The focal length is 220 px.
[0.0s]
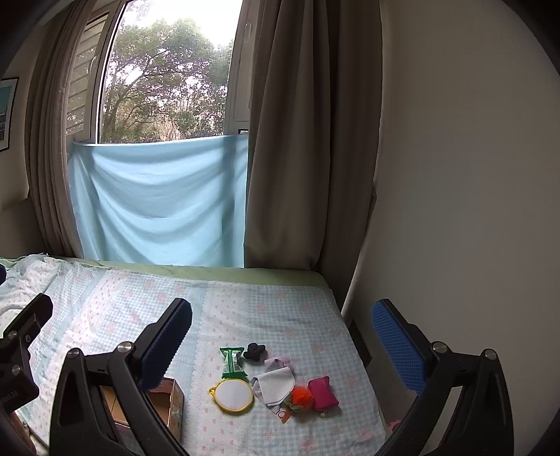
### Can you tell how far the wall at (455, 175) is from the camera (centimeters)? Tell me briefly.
I'd say 41.8 cm.

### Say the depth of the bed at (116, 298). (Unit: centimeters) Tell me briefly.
It's 71.4 cm away.

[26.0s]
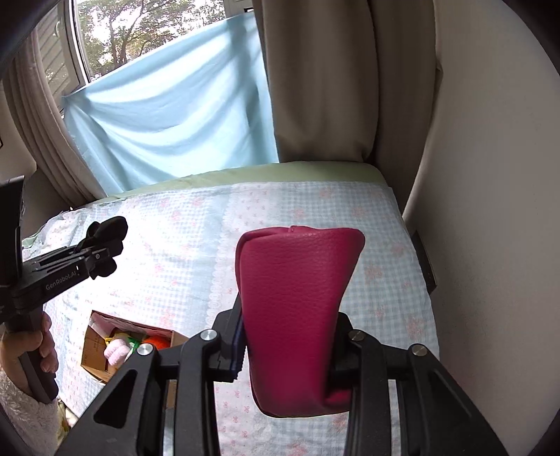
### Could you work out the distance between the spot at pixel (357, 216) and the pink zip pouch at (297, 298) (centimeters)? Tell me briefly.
Around 55.4 cm, point to point.

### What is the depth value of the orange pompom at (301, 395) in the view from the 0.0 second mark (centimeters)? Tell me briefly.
The depth is 44.3 cm.

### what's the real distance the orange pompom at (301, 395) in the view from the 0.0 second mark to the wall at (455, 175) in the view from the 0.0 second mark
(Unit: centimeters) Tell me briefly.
Close to 71.3 cm.

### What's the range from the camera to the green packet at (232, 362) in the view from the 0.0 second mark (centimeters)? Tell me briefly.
Approximately 54.6 cm.

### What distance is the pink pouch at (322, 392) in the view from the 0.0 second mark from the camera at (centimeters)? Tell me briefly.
That's 46.8 cm.

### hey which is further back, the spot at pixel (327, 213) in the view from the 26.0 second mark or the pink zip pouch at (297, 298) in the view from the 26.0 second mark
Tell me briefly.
Probably the spot at pixel (327, 213) in the view from the 26.0 second mark.

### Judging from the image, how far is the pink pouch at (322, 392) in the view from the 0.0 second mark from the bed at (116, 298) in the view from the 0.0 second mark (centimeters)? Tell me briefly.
Roughly 88.4 cm in a straight line.

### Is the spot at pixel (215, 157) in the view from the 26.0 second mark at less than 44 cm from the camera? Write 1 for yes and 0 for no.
0

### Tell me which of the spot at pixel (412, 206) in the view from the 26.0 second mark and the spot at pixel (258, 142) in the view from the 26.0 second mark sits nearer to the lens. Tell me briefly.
The spot at pixel (412, 206) in the view from the 26.0 second mark is closer.

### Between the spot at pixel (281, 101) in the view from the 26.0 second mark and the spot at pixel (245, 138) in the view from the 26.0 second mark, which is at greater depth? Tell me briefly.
It would be the spot at pixel (245, 138) in the view from the 26.0 second mark.

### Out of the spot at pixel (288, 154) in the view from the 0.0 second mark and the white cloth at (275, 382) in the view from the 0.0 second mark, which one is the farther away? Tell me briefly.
It would be the spot at pixel (288, 154) in the view from the 0.0 second mark.

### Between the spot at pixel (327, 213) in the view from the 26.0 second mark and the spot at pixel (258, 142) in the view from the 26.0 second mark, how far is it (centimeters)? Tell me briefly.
~57.8 cm

